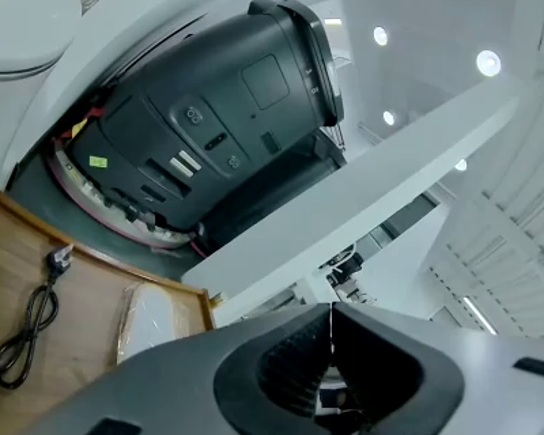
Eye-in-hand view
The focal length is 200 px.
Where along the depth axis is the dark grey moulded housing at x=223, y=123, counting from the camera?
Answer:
It's roughly 66.8 cm from the lens.
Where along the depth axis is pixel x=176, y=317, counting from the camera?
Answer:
It's roughly 36.6 cm from the lens.
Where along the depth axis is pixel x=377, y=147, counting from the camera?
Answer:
It's roughly 77.9 cm from the lens.
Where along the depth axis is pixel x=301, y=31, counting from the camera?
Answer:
It's roughly 50.7 cm from the lens.
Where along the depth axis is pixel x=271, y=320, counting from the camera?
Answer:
It's roughly 9.3 cm from the lens.
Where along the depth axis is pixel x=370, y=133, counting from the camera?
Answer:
It's roughly 514.9 cm from the lens.
